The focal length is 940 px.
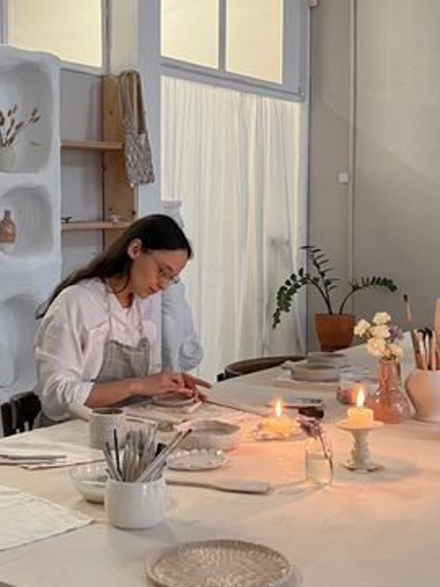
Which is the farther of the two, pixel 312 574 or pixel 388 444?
pixel 388 444

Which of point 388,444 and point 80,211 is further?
point 80,211

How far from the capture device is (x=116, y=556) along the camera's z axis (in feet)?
4.81

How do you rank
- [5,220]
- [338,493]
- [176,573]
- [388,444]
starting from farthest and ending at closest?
[5,220] → [388,444] → [338,493] → [176,573]

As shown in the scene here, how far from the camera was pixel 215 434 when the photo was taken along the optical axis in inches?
82.9

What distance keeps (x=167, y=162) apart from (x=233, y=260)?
3.04ft

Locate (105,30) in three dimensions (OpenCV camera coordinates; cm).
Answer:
(-62, -141, 495)

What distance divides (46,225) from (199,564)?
10.4 ft

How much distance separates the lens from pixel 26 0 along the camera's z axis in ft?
14.6

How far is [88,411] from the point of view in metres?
2.34

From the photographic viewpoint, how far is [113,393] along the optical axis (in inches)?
97.5

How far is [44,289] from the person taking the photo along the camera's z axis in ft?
14.3

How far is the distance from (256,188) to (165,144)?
0.98 metres

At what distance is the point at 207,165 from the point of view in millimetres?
5665

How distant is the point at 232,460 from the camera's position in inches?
79.7

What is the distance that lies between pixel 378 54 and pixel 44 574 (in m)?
5.30

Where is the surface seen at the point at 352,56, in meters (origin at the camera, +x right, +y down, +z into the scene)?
(0.88, -1.58, 6.24)

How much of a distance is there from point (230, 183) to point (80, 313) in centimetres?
336

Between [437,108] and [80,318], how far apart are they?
390 centimetres

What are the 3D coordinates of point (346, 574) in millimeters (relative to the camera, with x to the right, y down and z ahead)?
(182, 406, 1393)

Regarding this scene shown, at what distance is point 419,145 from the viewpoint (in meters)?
5.99

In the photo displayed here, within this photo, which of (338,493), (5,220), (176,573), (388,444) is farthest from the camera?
(5,220)

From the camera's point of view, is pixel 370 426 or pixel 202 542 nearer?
pixel 202 542
